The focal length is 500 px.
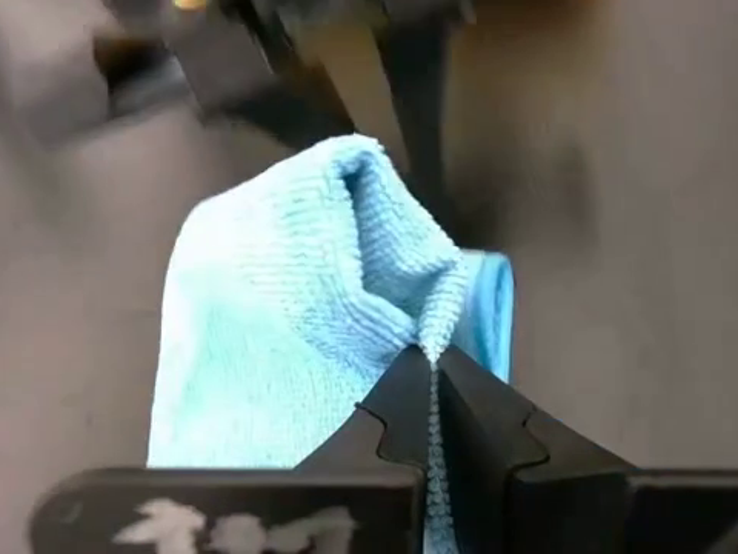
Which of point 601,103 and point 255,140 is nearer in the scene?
point 601,103

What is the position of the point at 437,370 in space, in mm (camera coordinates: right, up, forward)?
(13, -17, 91)

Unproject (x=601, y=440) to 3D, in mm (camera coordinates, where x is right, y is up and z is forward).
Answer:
(64, -45, 135)

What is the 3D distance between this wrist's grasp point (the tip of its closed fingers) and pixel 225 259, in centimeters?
6.0

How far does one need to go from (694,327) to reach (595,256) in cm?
3.4

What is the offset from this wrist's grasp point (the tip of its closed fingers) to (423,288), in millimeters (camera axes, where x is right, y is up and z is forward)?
(0, 16, 13)

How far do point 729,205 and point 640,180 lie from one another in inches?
1.06

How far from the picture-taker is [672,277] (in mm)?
148

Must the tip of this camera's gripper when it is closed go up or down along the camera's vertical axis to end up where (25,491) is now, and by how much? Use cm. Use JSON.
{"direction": "down", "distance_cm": 5.8}

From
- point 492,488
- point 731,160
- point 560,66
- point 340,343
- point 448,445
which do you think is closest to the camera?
point 492,488

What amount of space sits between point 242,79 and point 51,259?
0.152 metres

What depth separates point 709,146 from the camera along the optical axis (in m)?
0.164

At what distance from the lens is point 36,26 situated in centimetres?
34.1

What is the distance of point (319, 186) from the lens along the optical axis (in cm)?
12.1

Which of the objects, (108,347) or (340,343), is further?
(108,347)

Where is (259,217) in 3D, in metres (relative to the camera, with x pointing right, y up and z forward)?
(-0.028, 0.015, 0.128)

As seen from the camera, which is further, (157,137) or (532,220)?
(157,137)

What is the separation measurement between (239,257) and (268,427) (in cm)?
4.3

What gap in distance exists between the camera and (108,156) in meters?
0.254

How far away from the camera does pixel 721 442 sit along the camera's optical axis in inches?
4.97

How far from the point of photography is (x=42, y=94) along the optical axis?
154 millimetres

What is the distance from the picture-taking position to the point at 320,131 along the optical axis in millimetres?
157

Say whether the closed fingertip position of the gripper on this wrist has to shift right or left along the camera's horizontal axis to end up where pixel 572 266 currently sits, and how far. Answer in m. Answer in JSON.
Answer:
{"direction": "right", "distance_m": 0.052}

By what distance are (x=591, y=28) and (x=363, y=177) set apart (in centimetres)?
14.2

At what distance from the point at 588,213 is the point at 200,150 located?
6.78 inches

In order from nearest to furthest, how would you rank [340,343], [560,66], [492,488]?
[492,488] < [340,343] < [560,66]

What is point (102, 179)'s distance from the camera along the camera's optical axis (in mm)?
247
